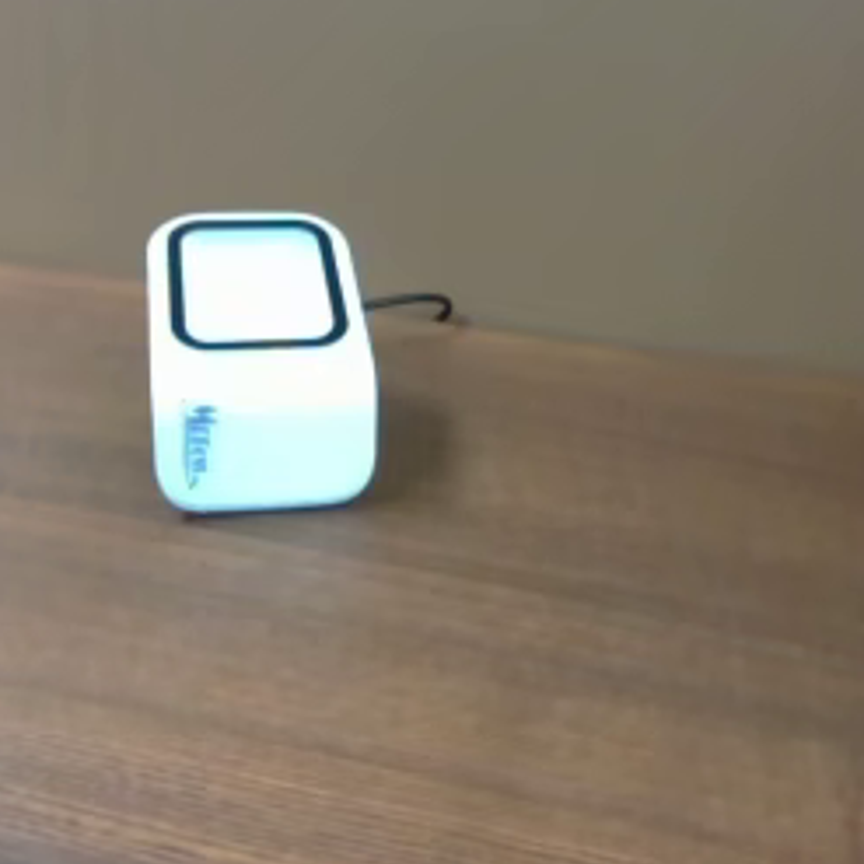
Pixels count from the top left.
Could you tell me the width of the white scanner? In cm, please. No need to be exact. 9 centimeters
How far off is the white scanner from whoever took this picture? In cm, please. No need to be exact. 45 centimeters
